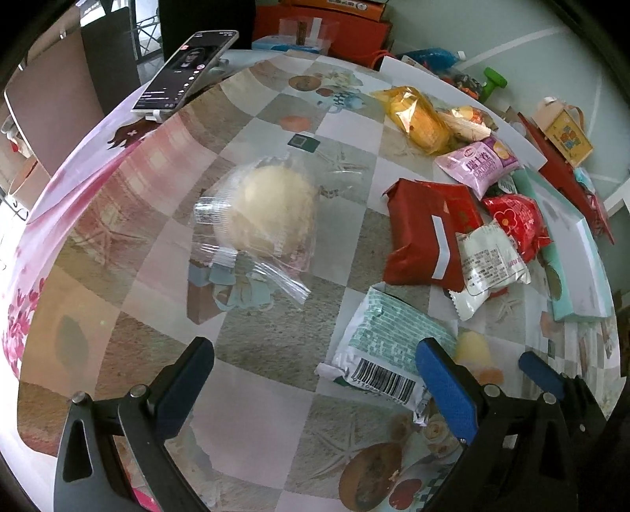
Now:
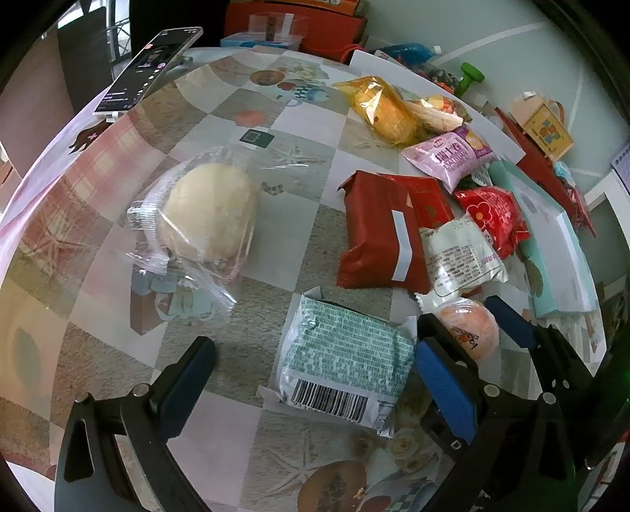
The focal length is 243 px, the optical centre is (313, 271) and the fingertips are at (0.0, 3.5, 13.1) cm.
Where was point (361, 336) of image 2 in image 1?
[415, 328]
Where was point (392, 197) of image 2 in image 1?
[432, 204]
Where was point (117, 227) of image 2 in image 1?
[173, 221]
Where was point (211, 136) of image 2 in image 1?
[260, 139]
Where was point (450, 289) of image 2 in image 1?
[481, 288]
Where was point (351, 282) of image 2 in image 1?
[397, 279]
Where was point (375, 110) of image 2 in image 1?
[410, 119]
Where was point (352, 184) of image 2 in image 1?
[395, 190]
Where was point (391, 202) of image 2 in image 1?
[431, 208]
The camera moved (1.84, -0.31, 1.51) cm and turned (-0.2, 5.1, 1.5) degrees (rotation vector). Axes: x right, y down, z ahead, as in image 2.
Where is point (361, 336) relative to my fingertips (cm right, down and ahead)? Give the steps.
Same point in image 1: (415, 328)
Lens distortion: too large to triangulate
Depth by eye: about 10.8 cm
Right of the camera = (x - centre x) * depth / focal length = (361 - 313) * 10.8 / 243 = 2.1 cm
Down from the camera = (y - centre y) * depth / focal length = (336 - 271) * 10.8 / 243 = 2.9 cm
Offset = (right, down, depth) - fingertips = (2.1, 2.9, 10.8) - (0.0, 3.5, 13.1) = (2.1, -0.6, -2.3) cm
Between the fingers? maybe
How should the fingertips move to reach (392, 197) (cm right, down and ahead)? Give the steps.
Same point in image 1: (432, 204)
Lens distortion: too large to triangulate
Depth by eye: about 14.9 cm
Right of the camera: about 5.2 cm
Down from the camera: about -4.8 cm
Offset = (right, down, depth) - fingertips = (5.2, -4.8, 14.9) - (0.0, 3.5, 13.1) = (5.2, -8.3, 1.8) cm
Between the fingers? no
